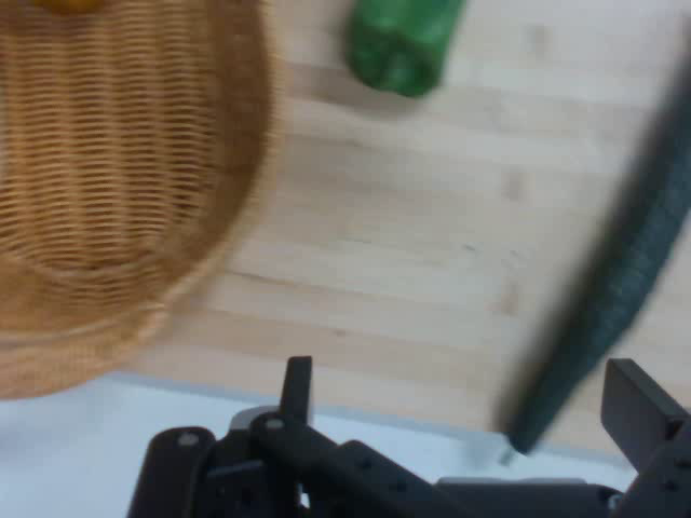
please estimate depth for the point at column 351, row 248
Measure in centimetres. 40.4 centimeters
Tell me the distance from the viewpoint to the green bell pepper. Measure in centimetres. 37.1 centimeters
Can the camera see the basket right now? Yes
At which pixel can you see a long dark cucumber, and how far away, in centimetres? column 622, row 281, 37.7 centimeters
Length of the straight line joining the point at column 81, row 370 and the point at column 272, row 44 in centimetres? 20.4 centimeters
